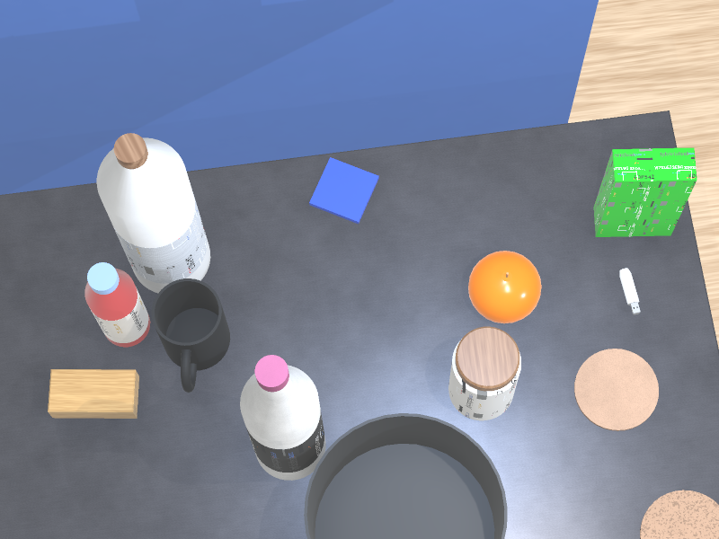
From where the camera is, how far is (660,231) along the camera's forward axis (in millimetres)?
1837

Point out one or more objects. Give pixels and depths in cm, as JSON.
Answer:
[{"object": "bottle", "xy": [117, 304], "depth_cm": 170.3}, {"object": "coaster", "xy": [616, 389], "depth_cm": 179.3}]

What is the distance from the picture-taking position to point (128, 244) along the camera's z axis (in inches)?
67.18

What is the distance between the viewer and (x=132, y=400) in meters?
1.77

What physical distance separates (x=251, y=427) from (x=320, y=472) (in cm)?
11.9

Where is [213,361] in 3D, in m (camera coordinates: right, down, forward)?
(-0.157, 0.099, 1.800)

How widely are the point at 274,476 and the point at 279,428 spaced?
20.1 centimetres

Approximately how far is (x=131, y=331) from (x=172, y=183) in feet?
0.75

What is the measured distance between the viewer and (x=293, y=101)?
8.126 feet

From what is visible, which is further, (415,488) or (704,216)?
(704,216)

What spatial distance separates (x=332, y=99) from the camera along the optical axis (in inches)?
97.99

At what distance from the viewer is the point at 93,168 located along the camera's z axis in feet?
8.59

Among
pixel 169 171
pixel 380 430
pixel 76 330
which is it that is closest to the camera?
pixel 169 171

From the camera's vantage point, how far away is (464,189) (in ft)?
6.15

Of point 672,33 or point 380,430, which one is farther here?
point 672,33

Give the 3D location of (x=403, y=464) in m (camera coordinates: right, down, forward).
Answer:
(0.046, 0.207, 1.770)

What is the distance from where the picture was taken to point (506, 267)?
5.802ft

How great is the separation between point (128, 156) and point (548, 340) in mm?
527
